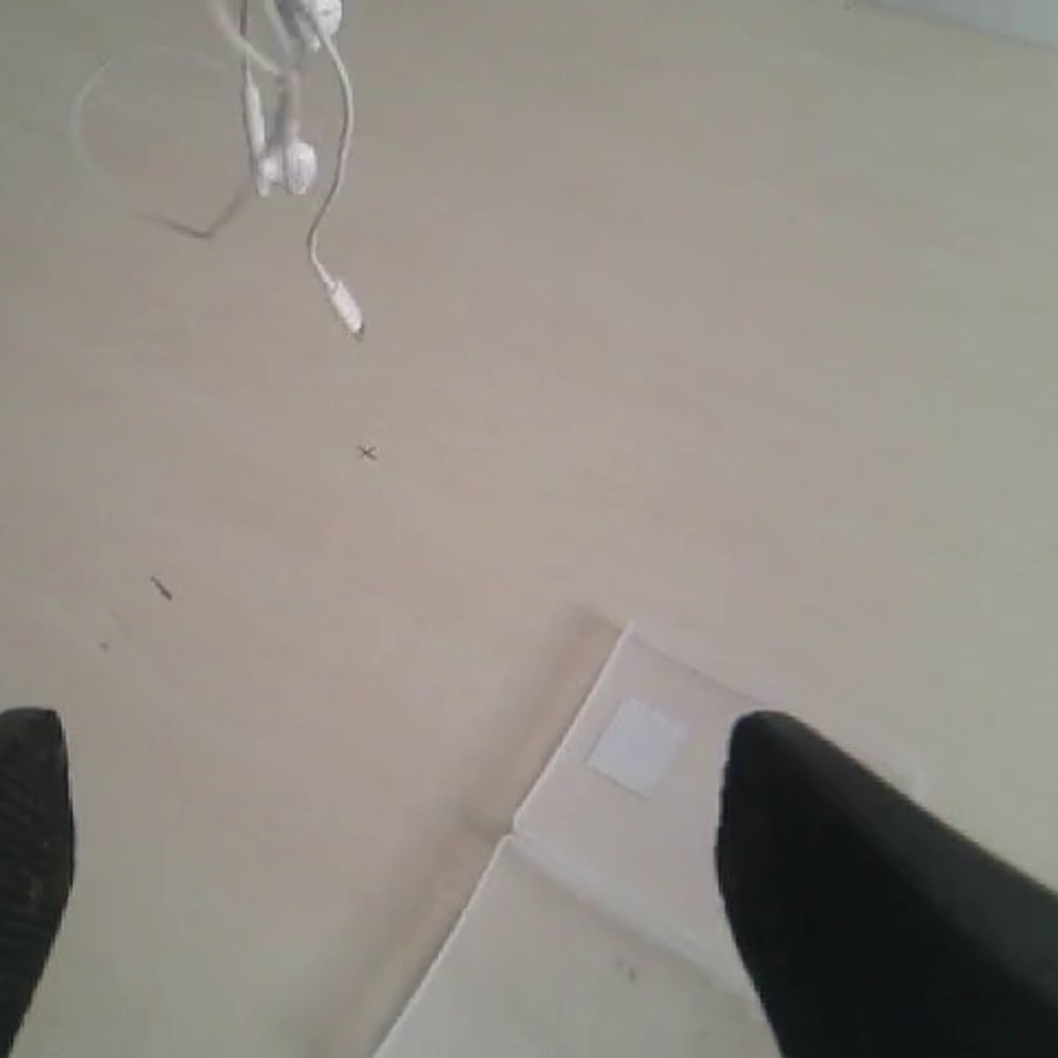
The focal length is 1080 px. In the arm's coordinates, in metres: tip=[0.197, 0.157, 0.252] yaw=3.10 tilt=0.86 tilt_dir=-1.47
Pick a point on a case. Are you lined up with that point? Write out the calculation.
Case: at (574, 805)
Spot straight below the gripper: (506, 986)
Gap right in the image ≈ 0.027 m
Gap up in the image ≈ 0.058 m
Image right, in the arm's axes = (cos(yaw), sin(yaw)) = (cos(3.10), sin(3.10)) = (-0.999, 0.042)
Image up, in the arm's axes = (-sin(yaw), cos(yaw)) = (-0.042, -0.999)
Move = gap right × image right + gap up × image up = 0.027 × (-0.999, 0.042) + 0.058 × (-0.042, -0.999) = (-0.029, -0.057) m
Target = tip + move = (0.197, 0.157) + (-0.029, -0.057) = (0.168, 0.100) m
Distance to move = √((-0.029)² + (-0.057)²) = 0.064 m
Lined up (within 0.02 m)? 0.064 ≥ 0.02, so no
